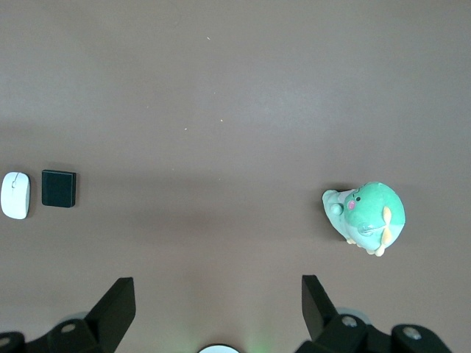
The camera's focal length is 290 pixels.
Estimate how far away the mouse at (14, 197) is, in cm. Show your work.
Actual size ≈ 10.9 cm
Edge pixels: (13, 217), (16, 172)
Size in pixels = √((16 - 13)² + (217 - 172)²) = 45 px
Depth = focal length · actual size / size in pixels = 290 · 10.9 / 45 = 70.2 cm
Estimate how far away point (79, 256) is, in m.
0.696
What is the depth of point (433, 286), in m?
0.692
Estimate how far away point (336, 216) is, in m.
0.583
